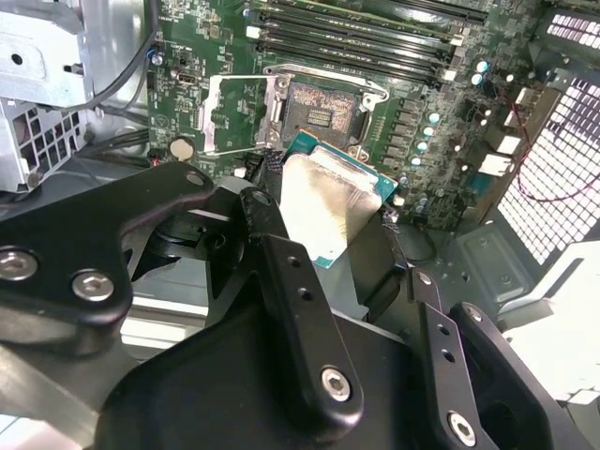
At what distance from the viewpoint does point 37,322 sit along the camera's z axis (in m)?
0.056

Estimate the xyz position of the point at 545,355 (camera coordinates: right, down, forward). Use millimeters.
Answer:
(177, 95, 264)

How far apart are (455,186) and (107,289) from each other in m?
0.340

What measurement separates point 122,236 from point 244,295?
1.22 inches

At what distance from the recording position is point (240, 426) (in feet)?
0.187

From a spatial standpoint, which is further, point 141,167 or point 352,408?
point 141,167

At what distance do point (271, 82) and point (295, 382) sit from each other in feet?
0.868

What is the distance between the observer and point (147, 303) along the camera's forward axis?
233 millimetres

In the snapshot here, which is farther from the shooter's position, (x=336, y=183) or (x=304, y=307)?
(x=336, y=183)

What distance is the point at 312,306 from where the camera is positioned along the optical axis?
7.6 cm

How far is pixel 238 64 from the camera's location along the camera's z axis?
0.290 metres

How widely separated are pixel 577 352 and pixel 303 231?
9.70 inches

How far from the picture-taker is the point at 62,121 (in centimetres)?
29.9

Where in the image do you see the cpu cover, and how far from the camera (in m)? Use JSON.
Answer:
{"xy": [210, 118], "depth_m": 0.269}

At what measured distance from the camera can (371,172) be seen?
5.68 inches

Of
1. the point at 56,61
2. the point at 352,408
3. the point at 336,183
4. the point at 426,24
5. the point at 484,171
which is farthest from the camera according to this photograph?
the point at 484,171

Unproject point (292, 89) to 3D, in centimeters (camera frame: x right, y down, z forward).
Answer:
(-0.5, -10.7, 29.6)

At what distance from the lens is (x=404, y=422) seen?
2.70 inches
